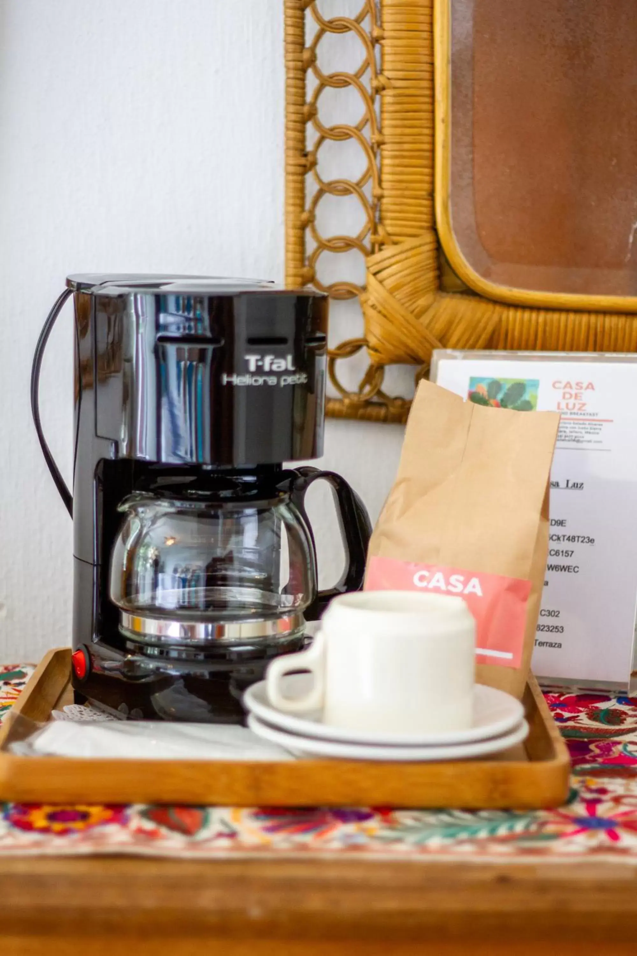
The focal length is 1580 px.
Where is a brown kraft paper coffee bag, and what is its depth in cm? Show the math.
Position in the image: (471, 522)
Opposite edges: (451, 393), (494, 685)
Size in the image = √((494 − 451)² + (685 − 393)²) = 295 px
True size ≈ 17.5 cm
Distance = focal length × true size ÷ size in the image = 1580 × 17.5 ÷ 295 = 93.7 cm
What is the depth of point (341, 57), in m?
1.14
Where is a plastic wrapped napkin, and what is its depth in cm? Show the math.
Position in the image: (146, 740)
Opposite edges: (11, 743), (292, 757)
Size in the image = √((292 − 11)² + (757 − 743)²) = 281 px
True size ≈ 15.1 cm
Distance = focal length × true size ÷ size in the image = 1580 × 15.1 ÷ 281 = 84.9 cm
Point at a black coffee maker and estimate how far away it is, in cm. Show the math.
Position in the image: (192, 489)
Opposite edges: (188, 719), (200, 279)
Size in the image = √((200 − 188)² + (719 − 279)²) = 440 px
True size ≈ 25.4 cm
Distance = focal length × true size ÷ size in the image = 1580 × 25.4 ÷ 440 = 91.2 cm
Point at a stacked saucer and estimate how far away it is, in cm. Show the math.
Position in the image: (389, 747)
Opposite edges: (247, 724), (526, 735)
Size in the image = √((526 − 247)² + (735 − 724)²) = 279 px
True size ≈ 14.2 cm
Distance = focal length × true size ÷ size in the image = 1580 × 14.2 ÷ 279 = 80.4 cm
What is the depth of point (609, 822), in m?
0.80
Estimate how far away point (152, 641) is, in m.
0.91
